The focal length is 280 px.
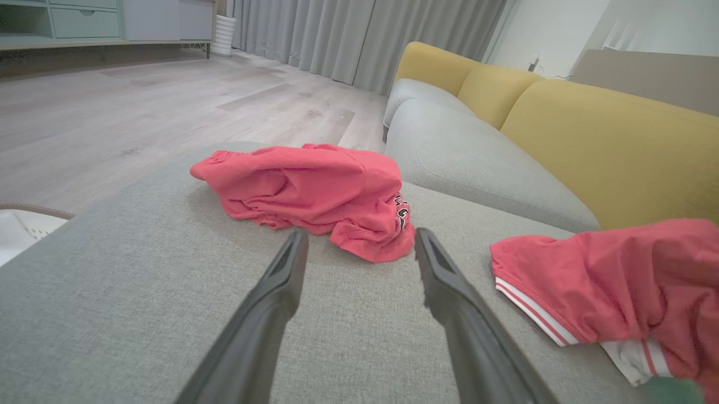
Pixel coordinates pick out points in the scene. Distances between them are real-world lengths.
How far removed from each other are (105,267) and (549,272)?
380 mm

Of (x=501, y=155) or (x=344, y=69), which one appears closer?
(x=501, y=155)

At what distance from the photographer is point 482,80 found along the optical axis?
209.8 cm

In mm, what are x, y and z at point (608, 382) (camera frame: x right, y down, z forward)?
(214, 146, 223)

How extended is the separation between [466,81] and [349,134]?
1466 millimetres

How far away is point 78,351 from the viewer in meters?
0.154

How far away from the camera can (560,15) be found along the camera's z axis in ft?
6.067

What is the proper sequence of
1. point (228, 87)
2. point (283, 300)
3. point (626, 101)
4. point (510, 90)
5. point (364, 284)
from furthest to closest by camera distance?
1. point (228, 87)
2. point (510, 90)
3. point (626, 101)
4. point (364, 284)
5. point (283, 300)

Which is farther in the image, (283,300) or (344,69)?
(344,69)

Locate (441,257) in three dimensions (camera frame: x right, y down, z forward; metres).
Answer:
(0.026, 0.014, 0.088)

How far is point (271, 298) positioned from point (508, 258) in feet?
0.932

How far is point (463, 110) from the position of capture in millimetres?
1794

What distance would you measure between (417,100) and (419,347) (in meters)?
1.558

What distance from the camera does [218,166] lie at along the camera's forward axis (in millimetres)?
256

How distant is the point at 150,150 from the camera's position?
40.09 inches

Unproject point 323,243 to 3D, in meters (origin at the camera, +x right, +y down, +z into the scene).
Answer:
(-0.035, 0.029, 0.272)

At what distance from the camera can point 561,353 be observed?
0.236 metres

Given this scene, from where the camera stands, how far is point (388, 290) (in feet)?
0.805

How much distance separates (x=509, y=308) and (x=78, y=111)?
166.4 centimetres

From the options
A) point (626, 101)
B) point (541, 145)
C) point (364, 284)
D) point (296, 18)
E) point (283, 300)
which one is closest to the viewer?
point (283, 300)

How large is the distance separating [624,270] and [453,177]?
0.474m

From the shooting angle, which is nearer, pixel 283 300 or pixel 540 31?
pixel 283 300

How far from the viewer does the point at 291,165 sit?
0.243 meters
